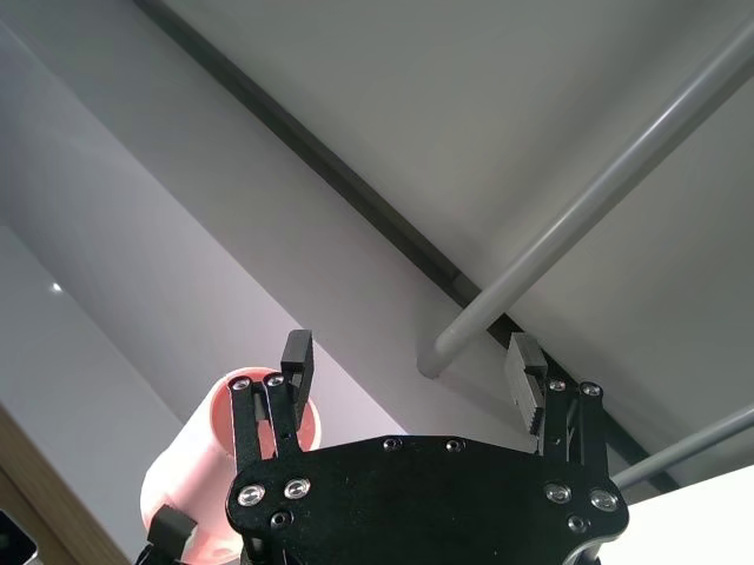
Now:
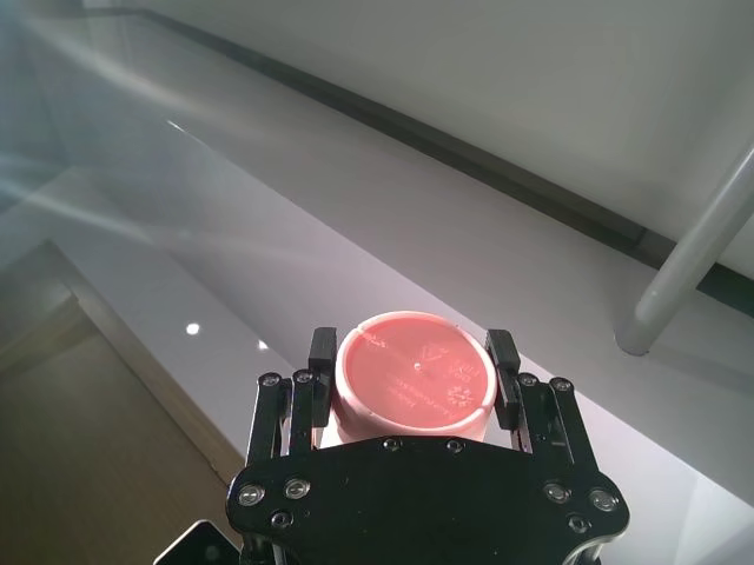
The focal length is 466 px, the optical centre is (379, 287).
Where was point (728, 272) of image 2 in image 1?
[508, 320]
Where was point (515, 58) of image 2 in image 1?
[392, 94]
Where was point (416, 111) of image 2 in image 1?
[291, 105]
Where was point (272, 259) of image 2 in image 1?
[102, 213]
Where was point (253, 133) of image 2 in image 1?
[108, 68]
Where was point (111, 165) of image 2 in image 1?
out of view
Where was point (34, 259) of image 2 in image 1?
out of view
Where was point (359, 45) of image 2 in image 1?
[249, 19]
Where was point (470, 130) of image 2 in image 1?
[338, 142]
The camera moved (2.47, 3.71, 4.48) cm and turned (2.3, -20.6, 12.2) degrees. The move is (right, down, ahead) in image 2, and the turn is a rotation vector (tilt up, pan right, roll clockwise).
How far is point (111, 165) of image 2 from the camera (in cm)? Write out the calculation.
Same point in image 1: out of view, so can't triangulate
Depth by eye: about 148.9 cm
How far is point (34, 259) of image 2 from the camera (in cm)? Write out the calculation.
Same point in image 1: out of view, so can't triangulate
Depth by eye: about 149.6 cm
